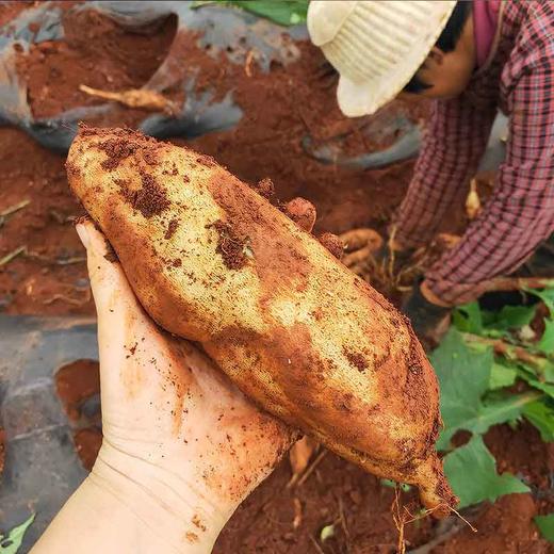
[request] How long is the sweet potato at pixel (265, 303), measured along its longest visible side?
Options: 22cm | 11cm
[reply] 22cm
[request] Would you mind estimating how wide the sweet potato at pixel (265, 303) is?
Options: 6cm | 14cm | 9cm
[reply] 6cm
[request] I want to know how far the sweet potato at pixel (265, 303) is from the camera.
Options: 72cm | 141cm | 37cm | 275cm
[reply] 37cm
